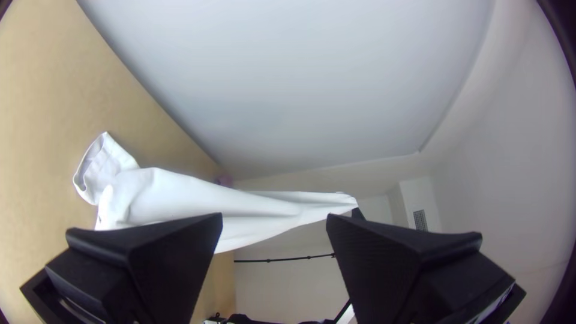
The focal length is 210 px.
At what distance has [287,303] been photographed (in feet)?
5.607

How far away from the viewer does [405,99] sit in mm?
732

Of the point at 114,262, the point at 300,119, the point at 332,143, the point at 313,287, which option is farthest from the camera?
the point at 313,287

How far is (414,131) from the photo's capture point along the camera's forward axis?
3.130 ft

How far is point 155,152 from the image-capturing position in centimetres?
52.3

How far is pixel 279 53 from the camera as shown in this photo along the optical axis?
0.556m

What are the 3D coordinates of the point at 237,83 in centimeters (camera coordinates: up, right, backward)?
(28.1, -12.3, -66.0)

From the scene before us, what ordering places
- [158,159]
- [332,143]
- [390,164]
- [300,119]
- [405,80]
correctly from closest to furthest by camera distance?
[158,159]
[405,80]
[300,119]
[332,143]
[390,164]

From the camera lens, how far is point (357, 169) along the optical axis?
137.4 cm

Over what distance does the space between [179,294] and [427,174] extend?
2161mm

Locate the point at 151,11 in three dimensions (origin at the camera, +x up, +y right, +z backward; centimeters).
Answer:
(41.5, -32.7, -36.5)

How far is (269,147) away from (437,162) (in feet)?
4.772

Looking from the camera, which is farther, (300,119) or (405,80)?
(300,119)

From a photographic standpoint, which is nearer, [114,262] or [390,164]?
[114,262]

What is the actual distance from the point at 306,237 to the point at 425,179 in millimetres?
1361

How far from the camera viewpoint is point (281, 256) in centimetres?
198.9

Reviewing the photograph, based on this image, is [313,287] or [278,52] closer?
[278,52]

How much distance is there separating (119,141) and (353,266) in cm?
51.0

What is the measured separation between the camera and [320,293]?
5.514 ft

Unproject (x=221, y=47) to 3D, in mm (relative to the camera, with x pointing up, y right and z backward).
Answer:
(347, -153, -522)

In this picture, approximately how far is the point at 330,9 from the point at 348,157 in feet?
2.985

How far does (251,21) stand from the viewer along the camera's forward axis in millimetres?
455

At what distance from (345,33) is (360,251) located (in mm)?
614
